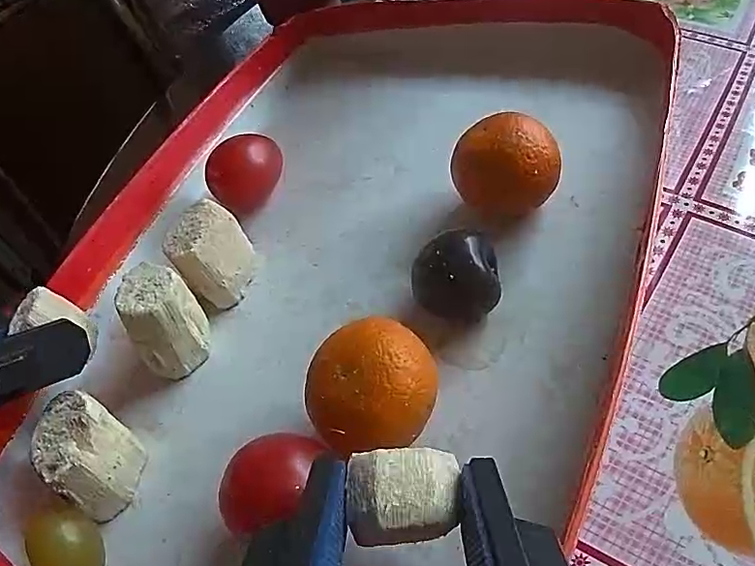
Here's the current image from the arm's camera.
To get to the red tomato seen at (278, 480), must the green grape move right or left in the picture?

right

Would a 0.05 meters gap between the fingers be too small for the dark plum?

no

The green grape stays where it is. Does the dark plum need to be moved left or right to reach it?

left

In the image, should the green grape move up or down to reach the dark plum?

up

